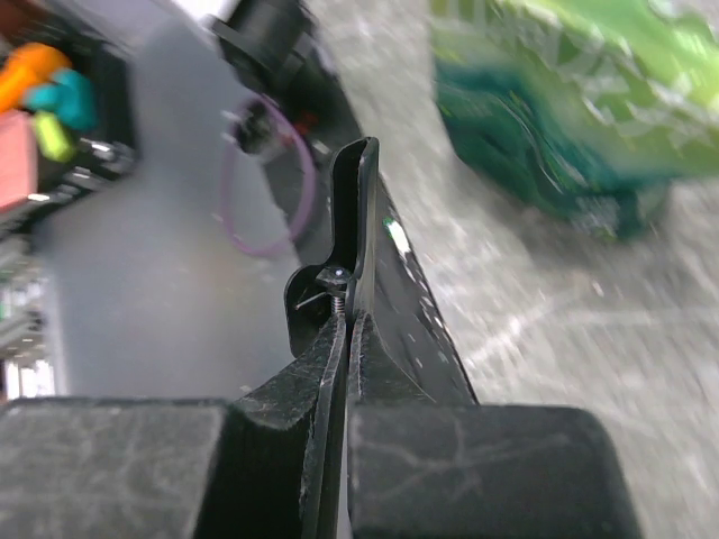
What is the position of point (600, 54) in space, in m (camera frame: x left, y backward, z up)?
(-0.120, -0.225, 0.110)

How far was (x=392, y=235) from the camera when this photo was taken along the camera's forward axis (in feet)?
1.491

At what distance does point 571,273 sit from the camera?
38.8 centimetres

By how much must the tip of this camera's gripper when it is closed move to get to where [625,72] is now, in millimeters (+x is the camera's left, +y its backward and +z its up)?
(-136, -73, 117)

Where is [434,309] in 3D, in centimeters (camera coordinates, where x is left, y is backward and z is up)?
(-6.3, -42.2, -4.0)

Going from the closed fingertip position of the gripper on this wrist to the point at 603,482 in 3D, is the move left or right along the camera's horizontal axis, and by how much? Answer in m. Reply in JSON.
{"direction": "right", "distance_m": 0.022}

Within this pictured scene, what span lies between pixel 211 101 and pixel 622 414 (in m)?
0.583

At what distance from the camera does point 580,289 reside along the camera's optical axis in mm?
382

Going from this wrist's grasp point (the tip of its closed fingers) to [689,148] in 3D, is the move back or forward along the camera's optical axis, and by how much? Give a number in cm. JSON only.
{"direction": "forward", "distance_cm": 7.8}

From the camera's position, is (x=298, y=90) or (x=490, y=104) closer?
(x=490, y=104)

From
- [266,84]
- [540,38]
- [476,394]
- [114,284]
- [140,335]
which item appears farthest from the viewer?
[114,284]

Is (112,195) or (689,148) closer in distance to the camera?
(689,148)

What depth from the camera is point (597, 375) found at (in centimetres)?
36.3

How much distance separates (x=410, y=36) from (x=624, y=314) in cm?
37.4

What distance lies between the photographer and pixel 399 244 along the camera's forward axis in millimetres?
450

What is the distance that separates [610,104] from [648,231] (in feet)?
0.606

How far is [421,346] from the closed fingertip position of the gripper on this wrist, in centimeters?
28.0

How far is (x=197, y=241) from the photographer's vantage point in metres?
0.539

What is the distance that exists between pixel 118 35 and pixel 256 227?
410mm

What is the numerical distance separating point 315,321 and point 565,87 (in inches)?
8.25

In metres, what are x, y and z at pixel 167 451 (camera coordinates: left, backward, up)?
(0.014, -0.032, -0.013)

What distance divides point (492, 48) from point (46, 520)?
1.021 feet

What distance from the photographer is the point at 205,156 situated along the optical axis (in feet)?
1.856

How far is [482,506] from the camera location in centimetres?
2.9

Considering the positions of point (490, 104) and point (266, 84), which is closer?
point (490, 104)

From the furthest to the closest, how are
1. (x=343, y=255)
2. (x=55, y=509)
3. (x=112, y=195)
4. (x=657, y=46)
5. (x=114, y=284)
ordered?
(x=112, y=195) → (x=114, y=284) → (x=657, y=46) → (x=343, y=255) → (x=55, y=509)

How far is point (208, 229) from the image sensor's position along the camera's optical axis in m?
0.538
